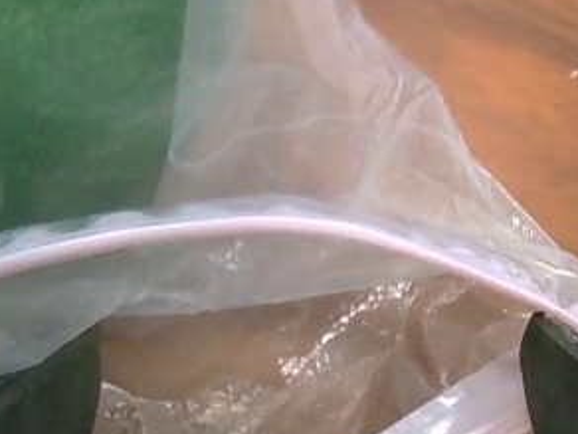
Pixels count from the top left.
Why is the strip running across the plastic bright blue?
The strip isn't blue; it is a pale pinkish white.
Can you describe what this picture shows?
A close-up of a see-through plastic bag with a pale pinkish strip across it, over a brown surface with a green area at the upper left and dark gripper fingers at the bottom corners.
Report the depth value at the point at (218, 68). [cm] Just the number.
17.1
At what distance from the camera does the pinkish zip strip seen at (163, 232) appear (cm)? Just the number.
16.2
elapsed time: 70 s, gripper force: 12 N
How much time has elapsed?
The elapsed time is 70 seconds.
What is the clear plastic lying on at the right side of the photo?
A brown wood-like surface
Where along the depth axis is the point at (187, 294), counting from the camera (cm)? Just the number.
17.0
